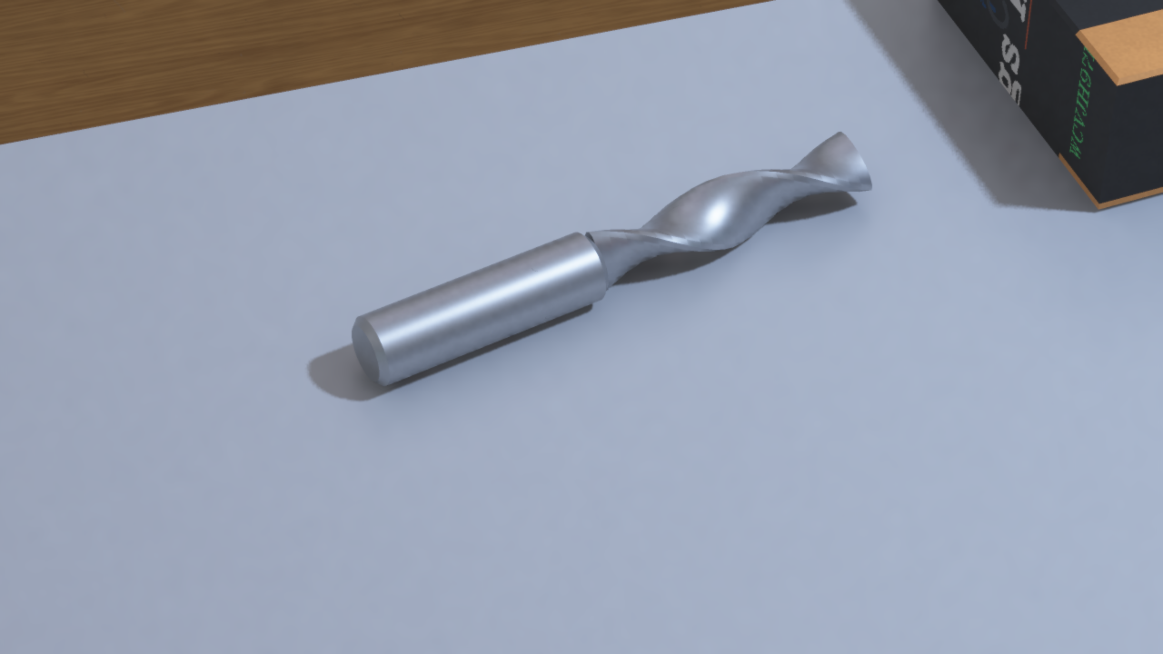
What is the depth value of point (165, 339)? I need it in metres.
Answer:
0.548 m from the camera.
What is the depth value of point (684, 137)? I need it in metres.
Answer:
0.588 m from the camera.
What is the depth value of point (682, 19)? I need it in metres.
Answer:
0.614 m from the camera.
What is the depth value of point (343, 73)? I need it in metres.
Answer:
1.983 m from the camera.
